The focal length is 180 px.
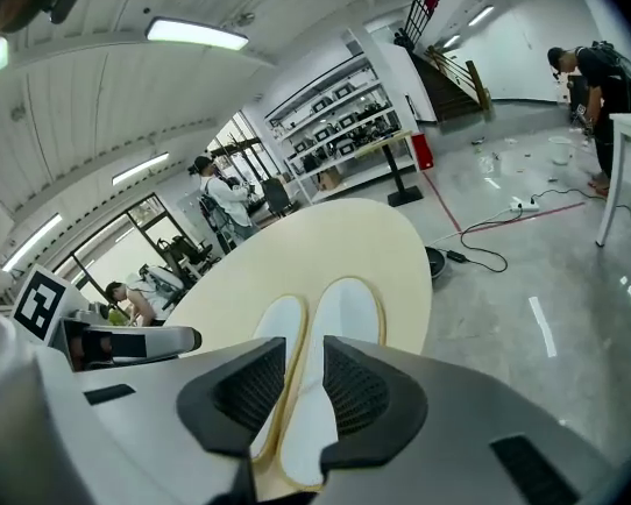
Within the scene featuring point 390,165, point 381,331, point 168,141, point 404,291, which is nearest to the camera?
point 381,331

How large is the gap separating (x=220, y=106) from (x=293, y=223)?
13.835 ft

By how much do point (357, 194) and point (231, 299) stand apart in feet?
9.270

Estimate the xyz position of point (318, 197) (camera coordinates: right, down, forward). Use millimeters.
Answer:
(64, -1095, 3388)

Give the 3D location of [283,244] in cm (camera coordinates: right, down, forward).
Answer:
(-11.5, -2.7, 62.0)

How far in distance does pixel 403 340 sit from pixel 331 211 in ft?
1.711

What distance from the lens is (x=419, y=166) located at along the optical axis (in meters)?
2.383

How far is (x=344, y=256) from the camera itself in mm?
381

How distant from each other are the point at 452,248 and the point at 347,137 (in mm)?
2482

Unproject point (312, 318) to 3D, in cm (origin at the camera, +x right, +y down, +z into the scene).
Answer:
(-0.4, 11.1, 28.5)

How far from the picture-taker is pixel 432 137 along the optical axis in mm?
3268

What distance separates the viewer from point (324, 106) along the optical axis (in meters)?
2.332

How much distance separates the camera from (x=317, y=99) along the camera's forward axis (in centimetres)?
229.4

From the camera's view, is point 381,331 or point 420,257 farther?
point 420,257

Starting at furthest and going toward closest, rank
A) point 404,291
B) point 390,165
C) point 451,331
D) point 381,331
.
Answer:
point 390,165 → point 451,331 → point 404,291 → point 381,331

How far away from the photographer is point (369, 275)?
30.1cm

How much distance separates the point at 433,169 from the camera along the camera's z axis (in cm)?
224.2

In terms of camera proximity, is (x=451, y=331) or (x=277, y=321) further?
(x=451, y=331)

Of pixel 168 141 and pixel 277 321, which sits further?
pixel 168 141

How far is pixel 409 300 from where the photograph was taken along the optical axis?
0.226 meters

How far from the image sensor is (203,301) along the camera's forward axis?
1.960 ft

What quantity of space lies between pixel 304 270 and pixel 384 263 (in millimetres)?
190

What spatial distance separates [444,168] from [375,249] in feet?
9.003
